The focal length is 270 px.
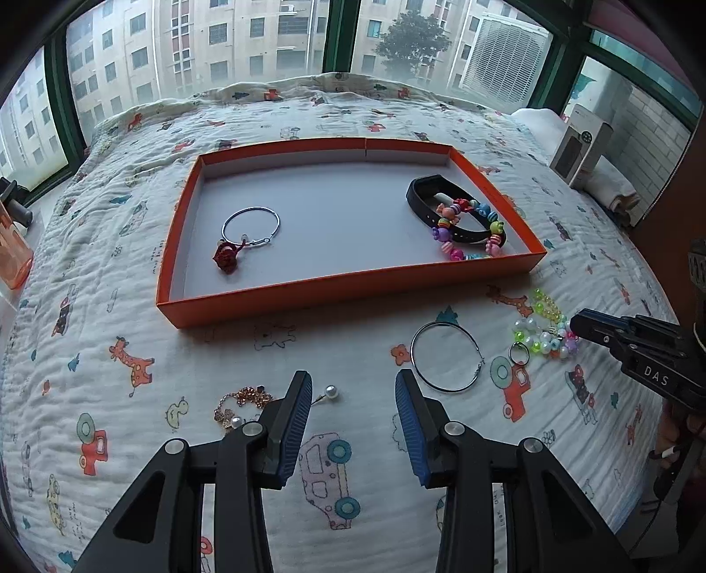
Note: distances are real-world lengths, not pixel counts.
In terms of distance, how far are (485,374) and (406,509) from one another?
0.098 metres

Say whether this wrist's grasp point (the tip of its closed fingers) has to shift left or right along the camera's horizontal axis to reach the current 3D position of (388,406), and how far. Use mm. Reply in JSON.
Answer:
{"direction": "right", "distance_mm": 19}

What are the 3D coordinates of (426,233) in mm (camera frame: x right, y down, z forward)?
(63, -63, 223)

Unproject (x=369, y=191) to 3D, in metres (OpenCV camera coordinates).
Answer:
(0.015, -0.112, 0.247)

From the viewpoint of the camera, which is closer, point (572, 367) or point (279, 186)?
point (572, 367)

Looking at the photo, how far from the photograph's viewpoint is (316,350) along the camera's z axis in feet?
0.517

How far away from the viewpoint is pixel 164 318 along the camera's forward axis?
15.4 centimetres

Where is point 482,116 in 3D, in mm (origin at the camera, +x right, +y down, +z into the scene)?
(315, -468, 490)

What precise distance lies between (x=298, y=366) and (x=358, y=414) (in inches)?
1.71

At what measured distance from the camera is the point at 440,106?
451 mm

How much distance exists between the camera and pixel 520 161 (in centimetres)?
38.4

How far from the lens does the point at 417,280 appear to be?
17.5 cm

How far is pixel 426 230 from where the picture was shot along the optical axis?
225 millimetres

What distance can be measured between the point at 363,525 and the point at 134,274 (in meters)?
0.241

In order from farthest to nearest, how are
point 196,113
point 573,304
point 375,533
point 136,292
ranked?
1. point 196,113
2. point 573,304
3. point 136,292
4. point 375,533

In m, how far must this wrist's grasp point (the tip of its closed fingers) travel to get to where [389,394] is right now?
0.031

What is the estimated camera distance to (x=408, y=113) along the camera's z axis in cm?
40.6

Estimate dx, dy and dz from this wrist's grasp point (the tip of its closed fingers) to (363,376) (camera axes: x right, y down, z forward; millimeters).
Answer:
(6, 5, 22)

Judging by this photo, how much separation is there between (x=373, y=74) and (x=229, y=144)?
37.9 cm

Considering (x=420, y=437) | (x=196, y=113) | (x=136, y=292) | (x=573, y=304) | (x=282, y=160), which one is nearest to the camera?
(x=420, y=437)

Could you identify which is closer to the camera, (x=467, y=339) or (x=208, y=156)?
(x=467, y=339)

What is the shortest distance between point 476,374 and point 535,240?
14.4 centimetres

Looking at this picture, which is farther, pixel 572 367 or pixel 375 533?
pixel 572 367

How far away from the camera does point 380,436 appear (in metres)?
0.134

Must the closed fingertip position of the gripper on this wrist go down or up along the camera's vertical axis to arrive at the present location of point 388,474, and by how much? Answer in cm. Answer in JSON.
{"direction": "down", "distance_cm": 5.4}

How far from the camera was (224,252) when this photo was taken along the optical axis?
17.2 centimetres

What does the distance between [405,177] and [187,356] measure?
0.876ft
